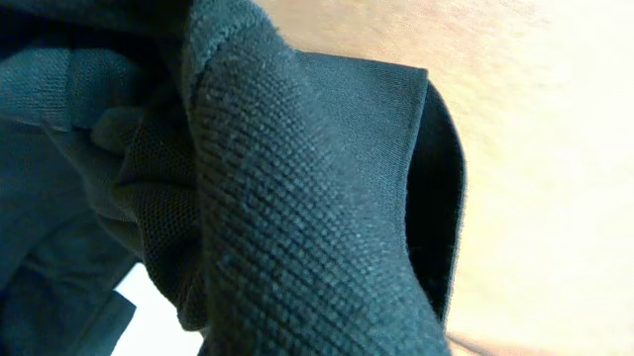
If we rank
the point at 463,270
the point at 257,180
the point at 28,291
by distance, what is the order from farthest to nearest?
1. the point at 463,270
2. the point at 28,291
3. the point at 257,180

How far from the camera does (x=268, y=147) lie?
64mm

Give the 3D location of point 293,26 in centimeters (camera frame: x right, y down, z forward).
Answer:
(-1.5, -9.3, 19.5)

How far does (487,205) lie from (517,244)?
0.244ft

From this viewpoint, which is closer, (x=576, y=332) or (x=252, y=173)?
(x=252, y=173)

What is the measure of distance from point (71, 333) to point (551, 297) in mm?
497

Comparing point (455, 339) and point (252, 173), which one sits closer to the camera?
point (252, 173)

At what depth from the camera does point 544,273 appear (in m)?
0.356

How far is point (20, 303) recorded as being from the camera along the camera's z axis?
20.4cm

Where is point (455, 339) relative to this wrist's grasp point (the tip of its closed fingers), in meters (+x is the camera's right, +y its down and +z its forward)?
(0.277, 0.291, 0.548)

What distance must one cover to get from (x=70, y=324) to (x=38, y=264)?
47 mm

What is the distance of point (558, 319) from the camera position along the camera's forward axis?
17.79 inches

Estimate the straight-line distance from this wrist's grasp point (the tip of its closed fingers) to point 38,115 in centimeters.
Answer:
10.4

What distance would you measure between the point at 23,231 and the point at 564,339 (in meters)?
0.697

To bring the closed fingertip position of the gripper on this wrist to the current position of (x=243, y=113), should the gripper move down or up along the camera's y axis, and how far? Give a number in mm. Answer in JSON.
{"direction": "up", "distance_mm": 47}

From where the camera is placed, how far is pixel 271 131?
0.066 meters

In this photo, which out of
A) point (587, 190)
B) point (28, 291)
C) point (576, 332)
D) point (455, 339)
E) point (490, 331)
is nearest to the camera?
point (28, 291)

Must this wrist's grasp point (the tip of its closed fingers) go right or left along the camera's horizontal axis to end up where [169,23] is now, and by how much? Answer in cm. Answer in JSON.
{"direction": "left", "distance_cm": 4.5}

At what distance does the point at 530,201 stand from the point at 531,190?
0.048 feet

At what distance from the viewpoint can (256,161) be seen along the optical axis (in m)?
0.063

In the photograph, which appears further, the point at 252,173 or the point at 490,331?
the point at 490,331

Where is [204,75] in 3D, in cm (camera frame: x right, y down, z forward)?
(-2.5, -2.3, 7.1)

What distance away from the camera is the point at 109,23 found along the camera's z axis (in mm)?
100

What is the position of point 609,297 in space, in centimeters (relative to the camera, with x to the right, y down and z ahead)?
(33.4, 13.6, 36.6)

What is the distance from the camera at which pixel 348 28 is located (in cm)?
18.7

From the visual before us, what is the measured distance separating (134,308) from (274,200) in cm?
27.5

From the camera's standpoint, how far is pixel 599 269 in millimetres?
325
